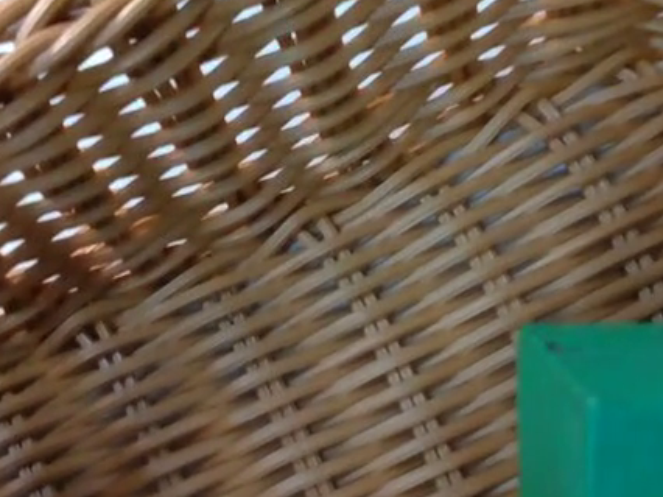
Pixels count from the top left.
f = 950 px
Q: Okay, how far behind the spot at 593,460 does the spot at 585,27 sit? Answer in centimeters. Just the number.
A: 10.5
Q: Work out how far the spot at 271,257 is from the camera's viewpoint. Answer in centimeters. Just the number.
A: 19.1
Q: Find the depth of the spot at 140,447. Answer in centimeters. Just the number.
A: 18.3
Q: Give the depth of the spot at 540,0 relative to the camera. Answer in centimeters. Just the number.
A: 17.7
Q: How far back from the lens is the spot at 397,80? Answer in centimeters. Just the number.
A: 18.0
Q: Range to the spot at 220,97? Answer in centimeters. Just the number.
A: 16.9
